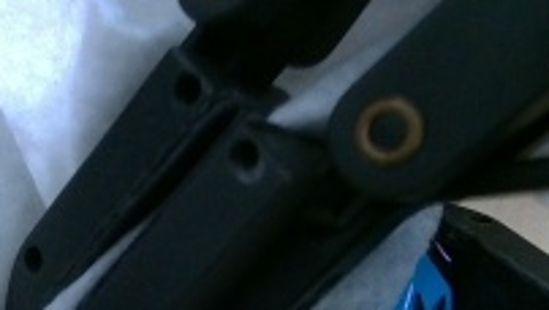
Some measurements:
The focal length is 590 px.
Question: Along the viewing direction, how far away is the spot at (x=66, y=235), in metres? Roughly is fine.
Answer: Its depth is about 0.06m.

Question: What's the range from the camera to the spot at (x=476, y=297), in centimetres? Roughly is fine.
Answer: About 9cm.

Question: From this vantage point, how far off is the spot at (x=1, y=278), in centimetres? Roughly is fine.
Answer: It's 7cm away.

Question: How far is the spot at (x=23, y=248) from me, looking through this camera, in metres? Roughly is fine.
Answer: Its depth is about 0.07m.

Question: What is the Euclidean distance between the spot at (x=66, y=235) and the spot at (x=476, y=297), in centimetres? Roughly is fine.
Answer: About 6cm apart.

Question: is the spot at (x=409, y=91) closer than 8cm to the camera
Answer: yes

